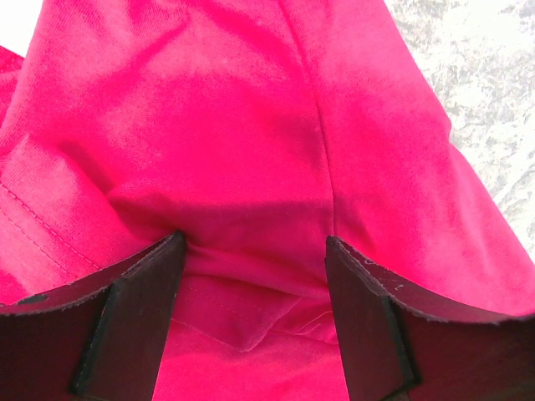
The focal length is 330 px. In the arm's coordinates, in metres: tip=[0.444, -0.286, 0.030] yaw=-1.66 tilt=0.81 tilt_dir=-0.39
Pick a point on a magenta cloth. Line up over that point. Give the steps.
Magenta cloth: pixel (262, 129)
Spot straight below the gripper: (252, 241)
Offset right in the picture ≈ 0.006 m
Offset up in the picture ≈ 0.051 m
Picture right, in the arm's axes = (cos(yaw), sin(yaw)) = (cos(-1.66), sin(-1.66)) = (-0.089, -0.996)
Picture up, in the arm's axes = (-sin(yaw), cos(yaw)) = (0.996, -0.089)
Move = offset right × picture right + offset up × picture up = 0.006 × (-0.089, -0.996) + 0.051 × (0.996, -0.089) = (0.050, -0.011) m
Goal = tip + move = (0.444, -0.286) + (0.050, -0.011) = (0.494, -0.297) m
Length of the move = √(0.050² + (-0.011)²) = 0.051 m
Lined up before the move (within 0.02 m)? 0.051 ≥ 0.02, so no
